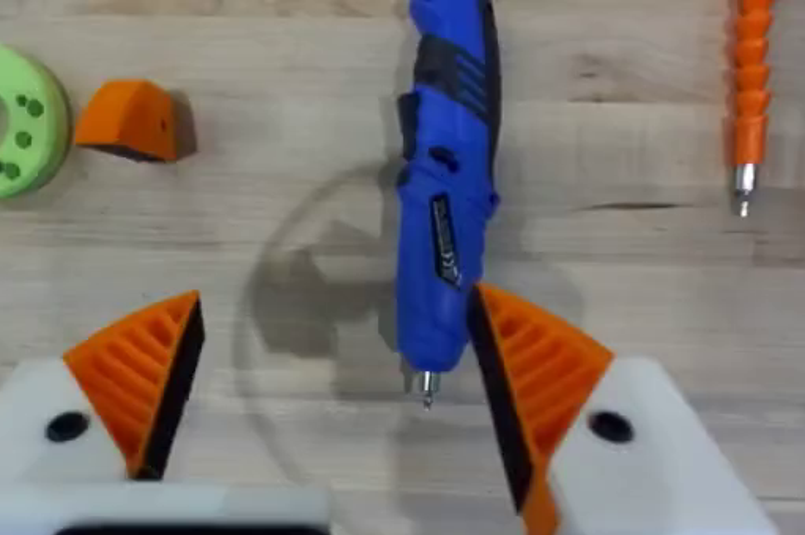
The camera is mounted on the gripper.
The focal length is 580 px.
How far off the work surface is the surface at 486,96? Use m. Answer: 0.035 m
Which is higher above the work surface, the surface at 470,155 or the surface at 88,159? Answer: The surface at 470,155
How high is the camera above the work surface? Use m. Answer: 0.348 m
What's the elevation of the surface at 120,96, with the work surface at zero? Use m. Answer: 0.065 m
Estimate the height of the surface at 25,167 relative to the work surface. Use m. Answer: 0.021 m
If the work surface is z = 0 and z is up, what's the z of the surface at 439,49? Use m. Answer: 0.035 m
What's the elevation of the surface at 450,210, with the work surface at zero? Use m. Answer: 0.043 m
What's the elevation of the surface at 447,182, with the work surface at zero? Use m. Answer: 0.042 m
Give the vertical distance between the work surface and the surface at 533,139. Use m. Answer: 0.000 m
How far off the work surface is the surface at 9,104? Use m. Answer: 0.020 m
